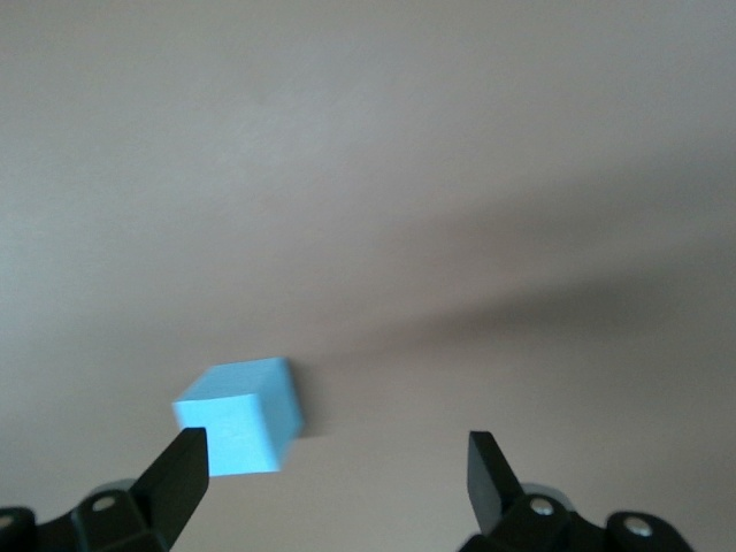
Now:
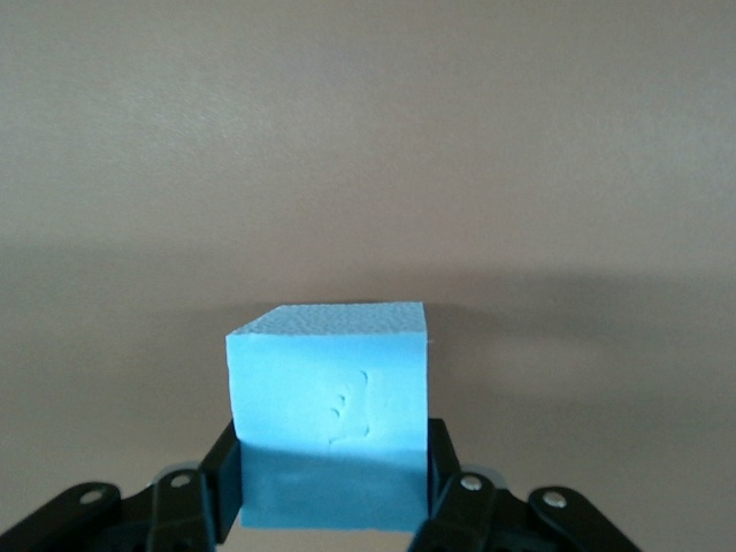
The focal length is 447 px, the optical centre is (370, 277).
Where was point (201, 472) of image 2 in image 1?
on the gripper
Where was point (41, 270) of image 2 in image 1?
[576, 171]
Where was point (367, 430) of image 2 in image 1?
out of view
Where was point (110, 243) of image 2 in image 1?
[629, 128]
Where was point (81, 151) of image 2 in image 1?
[593, 66]
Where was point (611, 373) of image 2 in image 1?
out of view
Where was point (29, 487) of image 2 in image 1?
[591, 343]
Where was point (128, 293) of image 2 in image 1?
[650, 163]
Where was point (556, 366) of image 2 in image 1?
out of view
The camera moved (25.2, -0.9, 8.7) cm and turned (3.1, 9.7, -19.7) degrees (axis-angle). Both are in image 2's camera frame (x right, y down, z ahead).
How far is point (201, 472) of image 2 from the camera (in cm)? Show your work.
Same point in image 1: it moves with the camera, so can't triangulate
Depth ~ 11.9 cm
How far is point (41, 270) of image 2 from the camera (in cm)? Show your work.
Same point in image 1: (576, 171)
Lens distortion: small
Without the rotation = (576, 171) rotated by (-3.1, -9.7, 19.7) degrees = (508, 259)
Disparity in x = 508 - 41 = 467 px
Pixels from centre = 508 - 370 = 138 px
Depth = (focal length * move right - pixels from centre * move ahead) / disparity = (447 * 25.2 - 138 * 8.7) / 467 = (11264.4 - 1200.6) / 467 = 10063.8 / 467 = 21.5 cm
